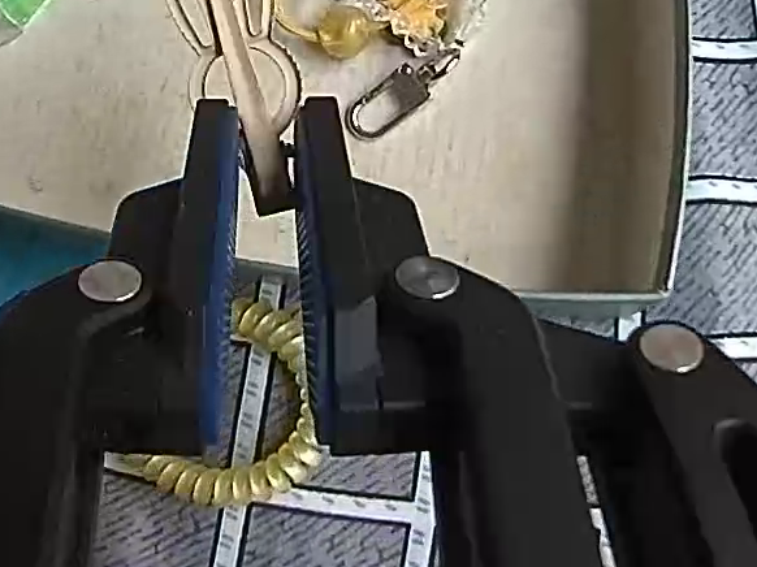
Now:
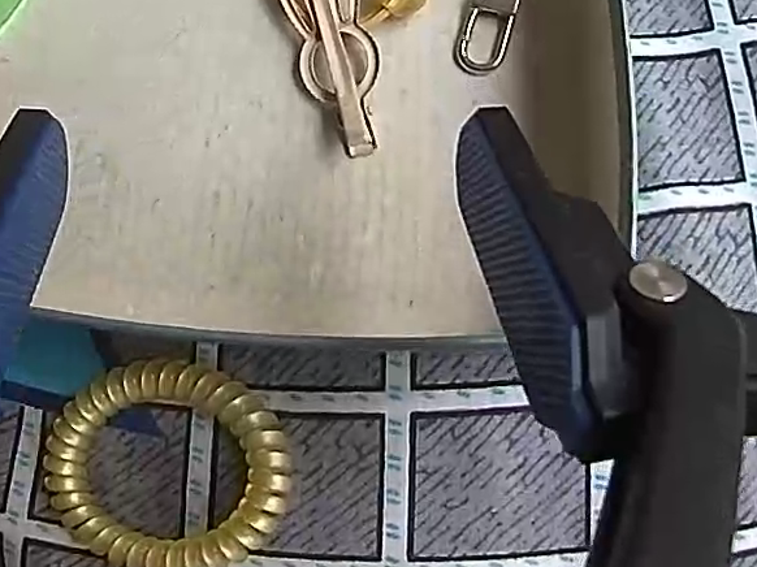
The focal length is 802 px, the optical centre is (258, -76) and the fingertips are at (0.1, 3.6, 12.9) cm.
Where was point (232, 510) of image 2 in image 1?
[281, 443]
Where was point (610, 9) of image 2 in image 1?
[675, 10]
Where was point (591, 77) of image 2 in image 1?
[646, 70]
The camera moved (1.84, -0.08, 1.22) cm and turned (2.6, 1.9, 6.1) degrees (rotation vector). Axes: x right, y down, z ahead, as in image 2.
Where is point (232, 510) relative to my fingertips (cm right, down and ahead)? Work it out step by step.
Same point in image 1: (281, 443)
Lens distortion: too large to triangulate
Depth by eye ≈ 13.8 cm
Right of the camera ≈ -0.6 cm
Down from the camera ≈ 12.6 cm
From the fingertips = (right, down, depth) - fingertips = (-0.6, 12.6, 13.8) - (0.1, 3.6, 12.9) = (-0.7, 9.0, 0.9) cm
Would closing now pinch that exact spot? no
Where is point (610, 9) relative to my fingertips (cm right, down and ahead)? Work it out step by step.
Same point in image 1: (675, 10)
Lens distortion: too large to triangulate
Depth by eye ≈ 15.3 cm
Right of the camera ≈ 7.2 cm
Down from the camera ≈ 1.8 cm
From the fingertips = (right, down, depth) - fingertips = (7.2, 1.8, 15.3) - (0.1, 3.6, 12.9) = (7.1, -1.8, 2.4) cm
Would closing now pinch that exact spot? no
